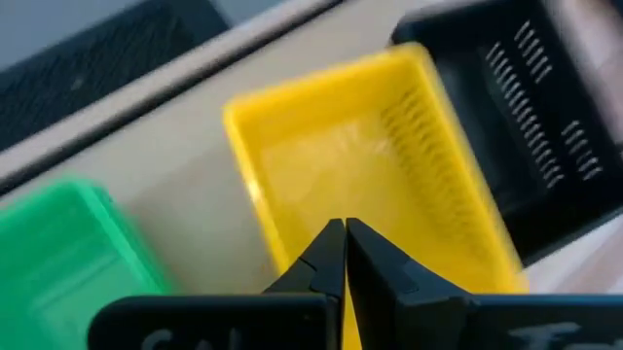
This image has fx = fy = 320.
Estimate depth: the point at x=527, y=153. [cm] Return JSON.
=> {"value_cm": 25.9}
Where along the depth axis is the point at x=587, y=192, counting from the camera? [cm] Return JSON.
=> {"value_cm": 22.7}
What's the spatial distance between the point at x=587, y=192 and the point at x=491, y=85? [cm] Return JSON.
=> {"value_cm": 10.8}
